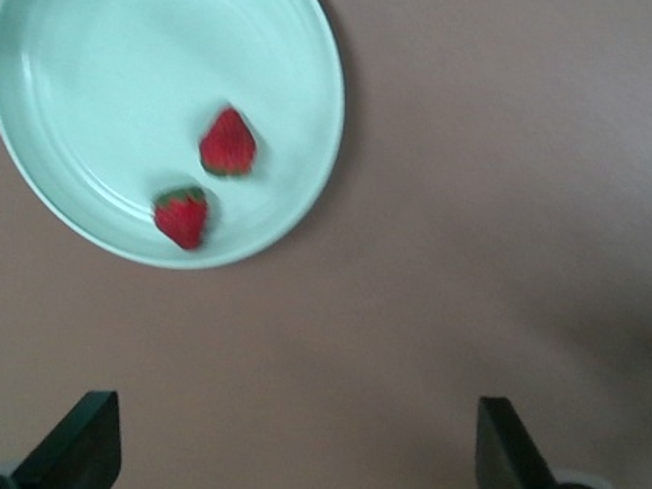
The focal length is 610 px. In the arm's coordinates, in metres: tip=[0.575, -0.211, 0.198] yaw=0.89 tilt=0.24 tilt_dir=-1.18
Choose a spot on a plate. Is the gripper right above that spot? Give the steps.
Plate: at (96, 22)
Spot straight below the gripper: (359, 205)
Offset right in the image ≈ -0.147 m
Offset up in the image ≈ 0.106 m
Image right, in the arm's axes = (cos(yaw), sin(yaw)) = (cos(0.89), sin(0.89)) = (0.629, 0.777)
Image up, in the arm's axes = (-sin(yaw), cos(yaw)) = (-0.777, 0.629)
Move = offset right × image right + offset up × image up = -0.147 × (0.629, 0.777) + 0.106 × (-0.777, 0.629) = (-0.175, -0.048) m
Target = tip + move = (0.575, -0.211) + (-0.175, -0.048) = (0.400, -0.259) m
Length of the move = √((-0.175)² + (-0.048)²) = 0.181 m
Lined up (within 0.02 m)? 0.181 ≥ 0.02, so no
